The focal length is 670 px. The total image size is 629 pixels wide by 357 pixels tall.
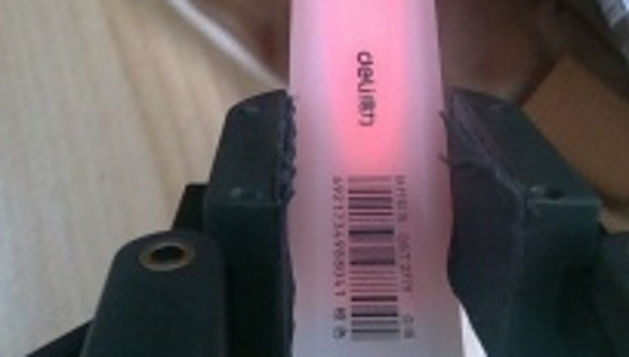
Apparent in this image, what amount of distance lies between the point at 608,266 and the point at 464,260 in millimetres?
19

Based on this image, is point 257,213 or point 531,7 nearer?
point 257,213

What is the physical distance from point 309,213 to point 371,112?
0.051 ft

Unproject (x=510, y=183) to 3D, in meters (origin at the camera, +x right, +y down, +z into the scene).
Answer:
(0.021, 0.000, 0.071)

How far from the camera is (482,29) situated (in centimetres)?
14.2

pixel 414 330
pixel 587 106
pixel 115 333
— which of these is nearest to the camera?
pixel 115 333

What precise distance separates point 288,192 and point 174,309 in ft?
0.069

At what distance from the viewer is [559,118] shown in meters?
0.130

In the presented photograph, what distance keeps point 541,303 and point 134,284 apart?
42mm

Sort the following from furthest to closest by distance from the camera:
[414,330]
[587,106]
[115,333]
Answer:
[587,106]
[414,330]
[115,333]

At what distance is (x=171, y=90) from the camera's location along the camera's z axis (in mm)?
146

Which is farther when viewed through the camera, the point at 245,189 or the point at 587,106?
the point at 587,106

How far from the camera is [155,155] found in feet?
0.466

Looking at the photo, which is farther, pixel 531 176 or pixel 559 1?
pixel 559 1

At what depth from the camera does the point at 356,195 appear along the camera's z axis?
83mm

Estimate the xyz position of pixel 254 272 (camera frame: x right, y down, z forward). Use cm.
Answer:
(-0.6, 1.0, 7.1)

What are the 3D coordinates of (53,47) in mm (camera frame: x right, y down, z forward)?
(-59, -30, 148)

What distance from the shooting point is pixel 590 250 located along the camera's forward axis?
7.0 cm

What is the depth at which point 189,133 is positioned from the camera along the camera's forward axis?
5.65 inches

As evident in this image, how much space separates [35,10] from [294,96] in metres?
0.091

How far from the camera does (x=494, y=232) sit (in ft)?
0.243

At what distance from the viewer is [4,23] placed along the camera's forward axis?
5.89 inches
